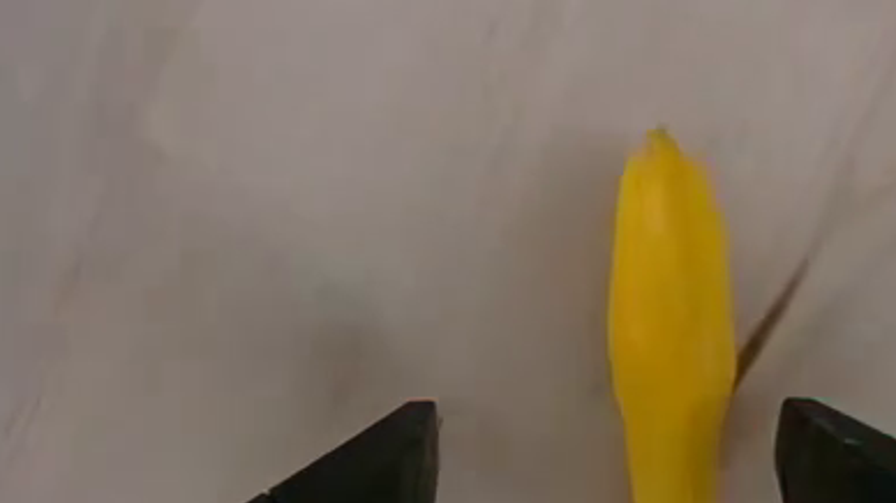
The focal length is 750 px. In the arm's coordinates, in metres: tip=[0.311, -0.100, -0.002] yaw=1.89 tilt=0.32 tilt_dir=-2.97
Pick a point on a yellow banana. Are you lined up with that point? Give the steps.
Yellow banana: pixel (668, 268)
Going straight down, the gripper lands at: (584, 427)
Offset right in the picture ≈ 0.010 m
Offset up in the picture ≈ 0.023 m
Picture right, in the arm's axes = (cos(yaw), sin(yaw)) = (cos(1.89), sin(1.89)) = (-0.314, 0.949)
Picture up, in the arm's axes = (-sin(yaw), cos(yaw)) = (-0.949, -0.314)
Move = offset right × picture right + offset up × picture up = 0.010 × (-0.314, 0.949) + 0.023 × (-0.949, -0.314) = (-0.025, 0.002) m
Goal = tip + move = (0.311, -0.100) + (-0.025, 0.002) = (0.286, -0.098) m
Length of the move = √((-0.025)² + 0.002²) = 0.025 m
Lined up (within 0.02 m)? 0.025 ≥ 0.02, so no
